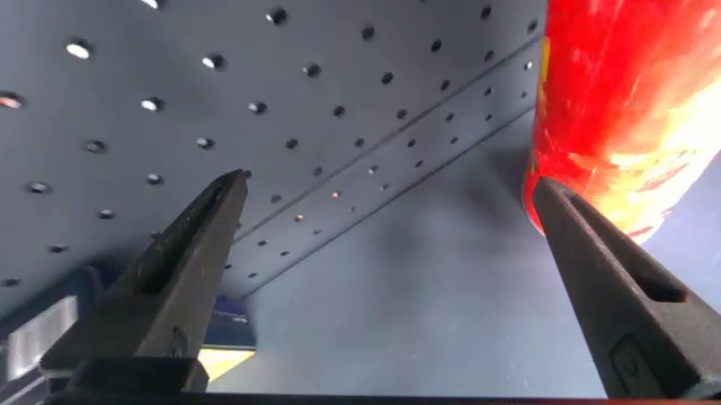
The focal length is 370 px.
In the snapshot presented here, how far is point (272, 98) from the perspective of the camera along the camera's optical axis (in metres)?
0.14

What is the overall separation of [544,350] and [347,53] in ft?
0.53

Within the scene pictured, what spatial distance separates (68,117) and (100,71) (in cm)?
2.0

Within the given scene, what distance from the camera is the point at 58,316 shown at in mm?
139

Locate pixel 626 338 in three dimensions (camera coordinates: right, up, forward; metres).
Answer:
(0.058, -0.029, 0.080)

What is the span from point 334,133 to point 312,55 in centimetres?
4.1

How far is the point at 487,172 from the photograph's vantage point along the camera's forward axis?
8.67 inches

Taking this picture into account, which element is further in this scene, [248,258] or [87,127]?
[248,258]

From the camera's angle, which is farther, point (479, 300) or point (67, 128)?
point (479, 300)

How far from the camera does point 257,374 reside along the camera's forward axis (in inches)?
8.50

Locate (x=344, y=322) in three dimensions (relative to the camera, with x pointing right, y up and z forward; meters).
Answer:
(-0.009, -0.067, 0.213)

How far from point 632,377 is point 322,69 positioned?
132 mm

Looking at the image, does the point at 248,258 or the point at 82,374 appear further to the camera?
the point at 248,258

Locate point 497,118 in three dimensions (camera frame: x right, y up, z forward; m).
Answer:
(0.080, 0.052, 0.217)

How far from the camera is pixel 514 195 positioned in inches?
8.27

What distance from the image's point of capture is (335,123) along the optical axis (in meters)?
0.17

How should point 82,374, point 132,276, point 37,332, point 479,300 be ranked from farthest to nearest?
point 479,300 → point 37,332 → point 132,276 → point 82,374

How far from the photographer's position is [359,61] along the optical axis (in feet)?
0.48

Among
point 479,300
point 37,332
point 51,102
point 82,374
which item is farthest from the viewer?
point 479,300

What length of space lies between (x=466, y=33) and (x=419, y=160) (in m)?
0.08

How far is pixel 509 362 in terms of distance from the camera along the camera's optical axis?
18.0 cm

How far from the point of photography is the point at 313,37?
132mm

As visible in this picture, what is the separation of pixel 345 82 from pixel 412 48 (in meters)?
0.03
